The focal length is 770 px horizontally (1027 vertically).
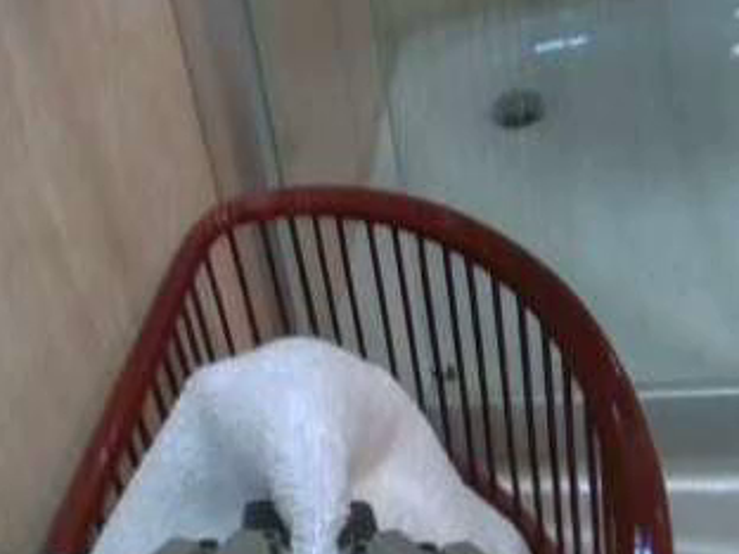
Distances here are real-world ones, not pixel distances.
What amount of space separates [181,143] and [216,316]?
0.078m

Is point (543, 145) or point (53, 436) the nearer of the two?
point (53, 436)

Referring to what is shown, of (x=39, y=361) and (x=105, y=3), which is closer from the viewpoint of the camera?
(x=39, y=361)

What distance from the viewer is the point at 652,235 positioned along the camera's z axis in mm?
497

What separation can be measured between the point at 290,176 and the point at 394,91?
8.2 cm

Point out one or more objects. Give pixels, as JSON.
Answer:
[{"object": "white towel", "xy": [280, 446]}]

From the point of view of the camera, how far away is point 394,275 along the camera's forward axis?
1.332 feet

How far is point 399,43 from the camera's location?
18.44 inches

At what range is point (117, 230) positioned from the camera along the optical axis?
14.29 inches

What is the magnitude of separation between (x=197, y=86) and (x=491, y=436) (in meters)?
0.229

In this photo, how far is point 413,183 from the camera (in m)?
0.504

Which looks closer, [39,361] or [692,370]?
[39,361]

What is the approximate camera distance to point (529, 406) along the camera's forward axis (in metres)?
0.366

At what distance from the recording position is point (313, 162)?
1.656 feet

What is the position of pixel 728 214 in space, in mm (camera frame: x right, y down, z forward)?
(208, -28, 485)

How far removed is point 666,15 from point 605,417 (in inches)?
8.86

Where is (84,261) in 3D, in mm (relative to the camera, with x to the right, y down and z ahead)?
(-128, -5, 334)

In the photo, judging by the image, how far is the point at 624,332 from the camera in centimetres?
52.9
